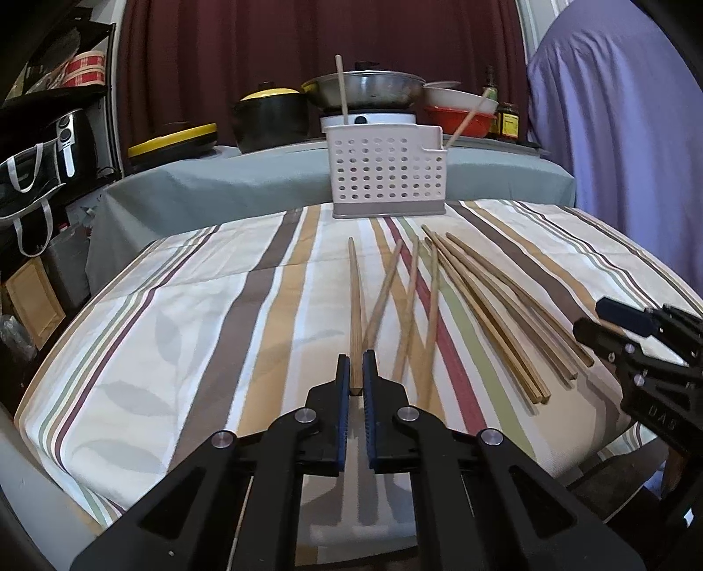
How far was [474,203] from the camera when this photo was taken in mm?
460

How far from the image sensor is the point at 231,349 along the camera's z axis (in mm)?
181

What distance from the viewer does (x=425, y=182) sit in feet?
1.249

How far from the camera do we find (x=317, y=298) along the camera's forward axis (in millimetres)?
229

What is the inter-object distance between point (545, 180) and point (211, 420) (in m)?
0.789

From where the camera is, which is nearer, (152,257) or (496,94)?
(152,257)

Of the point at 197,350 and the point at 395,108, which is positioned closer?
the point at 197,350

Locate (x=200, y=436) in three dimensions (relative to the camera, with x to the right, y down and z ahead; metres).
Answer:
(-0.089, 0.081, 0.121)

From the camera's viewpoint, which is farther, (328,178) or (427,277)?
(328,178)

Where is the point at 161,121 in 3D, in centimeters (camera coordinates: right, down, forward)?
(-82.7, -74.2, 73.7)

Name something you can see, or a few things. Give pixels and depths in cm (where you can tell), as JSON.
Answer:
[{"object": "steel wok", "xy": [364, 88], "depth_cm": 46.9}, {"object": "yellow lid", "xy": [270, 93], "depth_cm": 51.7}, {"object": "grey-covered counter", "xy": [219, 184], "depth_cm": 50.2}, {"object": "striped tablecloth", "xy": [176, 317], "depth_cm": 21.6}, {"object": "white perforated utensil holder", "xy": [386, 171], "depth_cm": 36.8}, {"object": "purple cloth", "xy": [615, 110]}]

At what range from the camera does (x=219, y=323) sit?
0.206 meters

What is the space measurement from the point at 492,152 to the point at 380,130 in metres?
0.400

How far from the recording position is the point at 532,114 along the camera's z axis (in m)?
0.687

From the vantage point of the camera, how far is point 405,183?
37.9 cm

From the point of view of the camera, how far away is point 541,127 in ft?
2.189

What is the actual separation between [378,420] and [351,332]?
0.382ft

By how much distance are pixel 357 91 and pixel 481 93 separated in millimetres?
752
